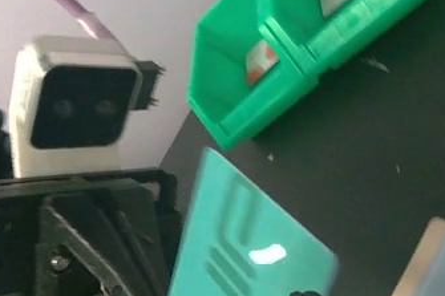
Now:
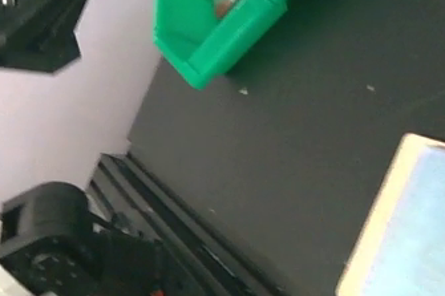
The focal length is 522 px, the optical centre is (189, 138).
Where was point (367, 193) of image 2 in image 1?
[389, 271]
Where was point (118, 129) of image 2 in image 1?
hidden
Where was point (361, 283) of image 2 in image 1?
out of view
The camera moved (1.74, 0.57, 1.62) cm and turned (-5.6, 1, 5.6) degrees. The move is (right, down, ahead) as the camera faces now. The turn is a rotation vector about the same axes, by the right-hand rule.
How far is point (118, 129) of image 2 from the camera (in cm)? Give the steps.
Match in image 1: hidden, so can't triangulate
Depth ≈ 78.2 cm
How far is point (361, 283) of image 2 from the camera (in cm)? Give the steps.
Match in image 1: out of view, so can't triangulate
Depth ≈ 28.9 cm
